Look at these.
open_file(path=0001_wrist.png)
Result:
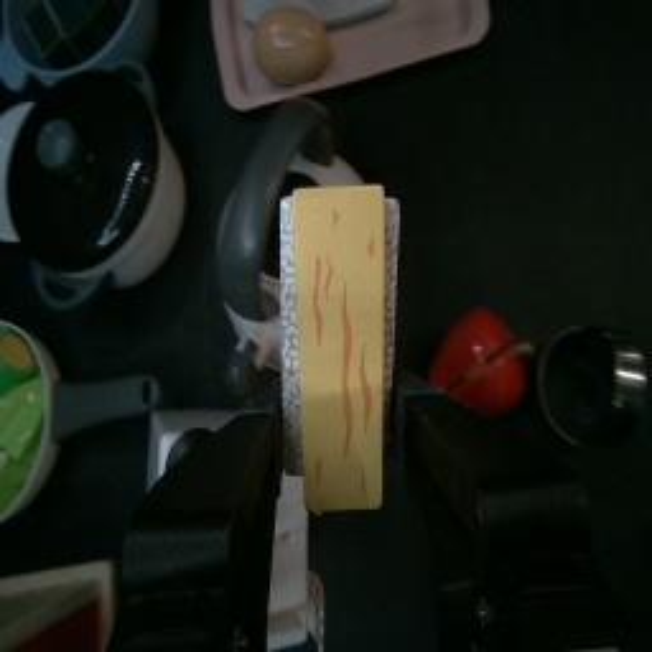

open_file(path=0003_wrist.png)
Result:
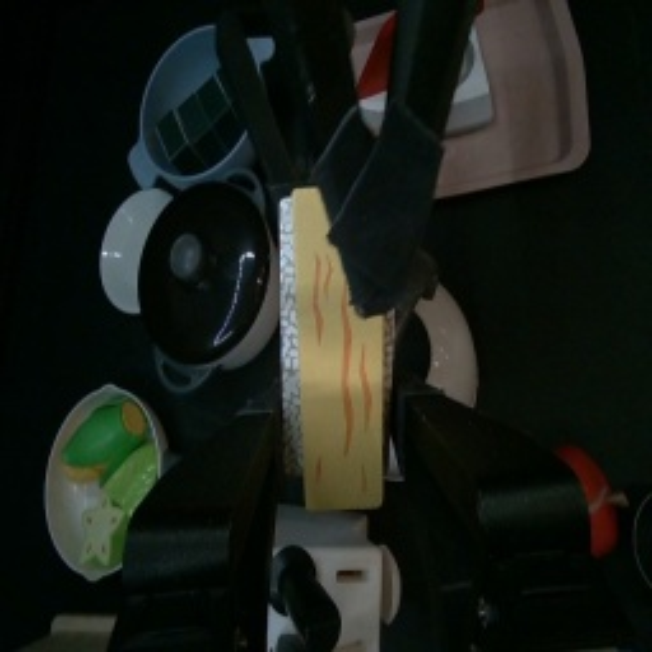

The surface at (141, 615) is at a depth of seven centimetres.
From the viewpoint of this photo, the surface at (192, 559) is seven centimetres away.
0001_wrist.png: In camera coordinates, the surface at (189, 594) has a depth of seven centimetres.
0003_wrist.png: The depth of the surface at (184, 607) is seven centimetres.
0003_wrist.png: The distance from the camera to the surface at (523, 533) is seven centimetres.
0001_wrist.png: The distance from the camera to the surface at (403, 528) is thirty-two centimetres.
